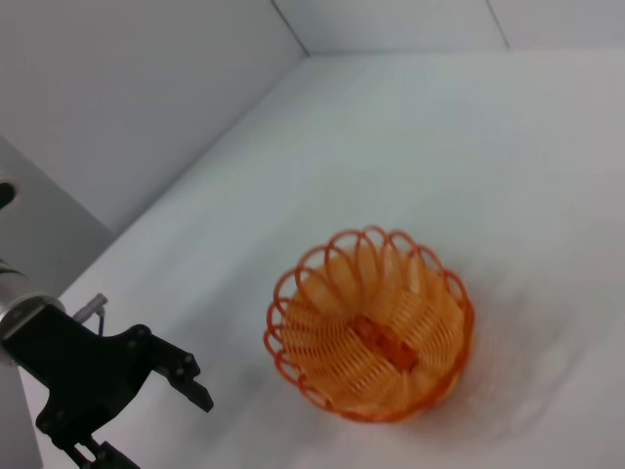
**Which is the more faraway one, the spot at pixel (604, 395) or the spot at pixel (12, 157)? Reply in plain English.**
My answer is the spot at pixel (12, 157).

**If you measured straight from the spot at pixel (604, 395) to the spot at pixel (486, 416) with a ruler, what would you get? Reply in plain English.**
That's roughly 2.4 inches.

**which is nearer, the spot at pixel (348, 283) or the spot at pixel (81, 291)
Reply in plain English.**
That's the spot at pixel (348, 283).

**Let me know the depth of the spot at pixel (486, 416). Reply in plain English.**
It's 12.8 inches away.

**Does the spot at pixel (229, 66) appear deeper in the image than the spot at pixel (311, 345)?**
yes

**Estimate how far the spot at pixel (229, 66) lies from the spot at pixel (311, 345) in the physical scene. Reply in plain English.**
The distance is about 22.2 inches.

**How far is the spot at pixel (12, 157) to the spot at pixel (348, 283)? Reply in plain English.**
My estimate is 23.6 inches.

